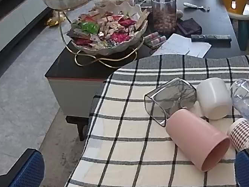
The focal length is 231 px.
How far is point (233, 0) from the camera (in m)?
1.358
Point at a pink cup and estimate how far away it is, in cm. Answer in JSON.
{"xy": [196, 140], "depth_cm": 36.3}
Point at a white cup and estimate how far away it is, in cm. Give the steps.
Pixel: (214, 97)
Opposite edges: (208, 78), (220, 118)
Size in the image = √((220 - 208)² + (118 - 78)²) = 42 px
True size ≈ 8.6 cm
Distance from the camera = focal length × true size / size in the image = 231 × 8.6 / 42 = 47.3 cm
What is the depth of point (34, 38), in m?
1.947
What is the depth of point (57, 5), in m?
0.646
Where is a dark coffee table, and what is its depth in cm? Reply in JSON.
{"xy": [217, 9], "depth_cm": 107.9}
